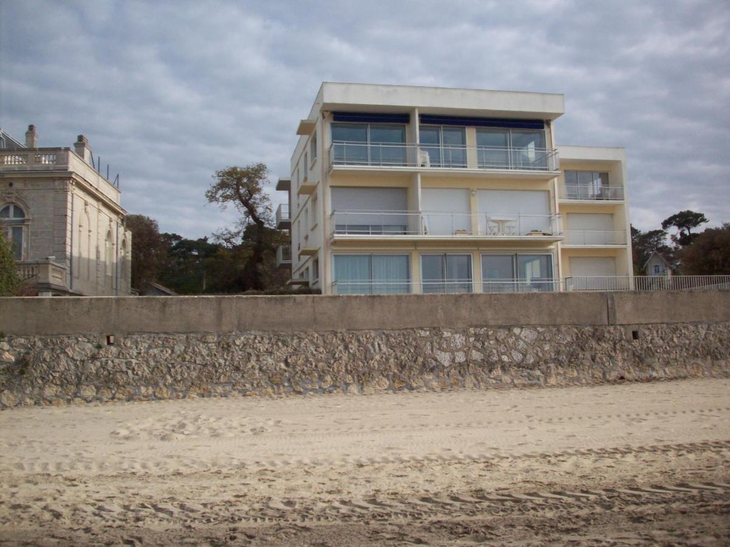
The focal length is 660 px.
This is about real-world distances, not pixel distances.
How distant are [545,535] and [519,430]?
3853 millimetres

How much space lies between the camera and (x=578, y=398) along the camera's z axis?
11281mm

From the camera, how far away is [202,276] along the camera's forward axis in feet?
195

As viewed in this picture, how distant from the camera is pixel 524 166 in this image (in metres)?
28.9

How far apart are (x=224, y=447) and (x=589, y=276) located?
1073 inches

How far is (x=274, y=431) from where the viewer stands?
8.96 metres

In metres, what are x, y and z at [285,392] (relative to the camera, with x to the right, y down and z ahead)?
(-1.43, 2.13, 11.69)

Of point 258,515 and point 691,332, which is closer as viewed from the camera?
point 258,515

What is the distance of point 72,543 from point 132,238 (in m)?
47.5

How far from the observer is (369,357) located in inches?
479

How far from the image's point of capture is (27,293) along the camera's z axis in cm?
1875

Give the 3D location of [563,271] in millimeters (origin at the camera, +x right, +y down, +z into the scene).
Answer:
(9942, -107, 32812)

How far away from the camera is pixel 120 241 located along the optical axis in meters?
43.4

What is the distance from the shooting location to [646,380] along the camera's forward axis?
13203 mm

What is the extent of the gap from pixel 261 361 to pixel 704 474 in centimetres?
735

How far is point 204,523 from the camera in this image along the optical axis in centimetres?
555

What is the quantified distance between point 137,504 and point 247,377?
5624mm

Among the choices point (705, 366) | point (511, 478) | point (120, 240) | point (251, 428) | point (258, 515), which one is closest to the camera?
point (258, 515)

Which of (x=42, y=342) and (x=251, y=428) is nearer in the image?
(x=251, y=428)

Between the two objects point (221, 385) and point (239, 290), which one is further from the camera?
point (239, 290)

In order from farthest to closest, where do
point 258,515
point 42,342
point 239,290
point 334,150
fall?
point 239,290
point 334,150
point 42,342
point 258,515

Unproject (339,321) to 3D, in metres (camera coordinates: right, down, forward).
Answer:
(-0.47, 0.91, 12.29)

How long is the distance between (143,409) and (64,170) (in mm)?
25805
